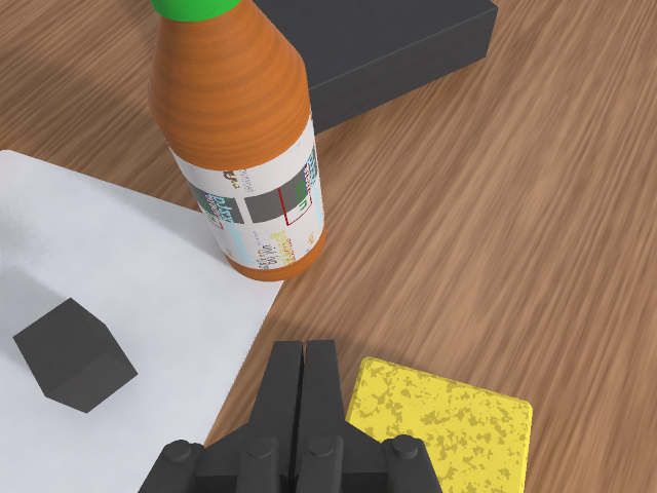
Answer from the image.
Would the box located at x=378, y=47 remain out ahead of the end effector after it moves 10 centimeters forward?
A. Yes
B. No
A
what sideways move puts the gripper in line with the box located at x=378, y=47?
A. 3.4 centimeters to the right
B. 3.4 centimeters to the left
A
Estimate the sideways and vertical offset of the bottle from the gripper's line of sight.
A. 2.4 centimeters to the left, 5.5 centimeters down
B. 2.4 centimeters to the left, 5.5 centimeters up
C. 2.4 centimeters to the right, 5.5 centimeters down
D. 2.4 centimeters to the right, 5.5 centimeters up
B
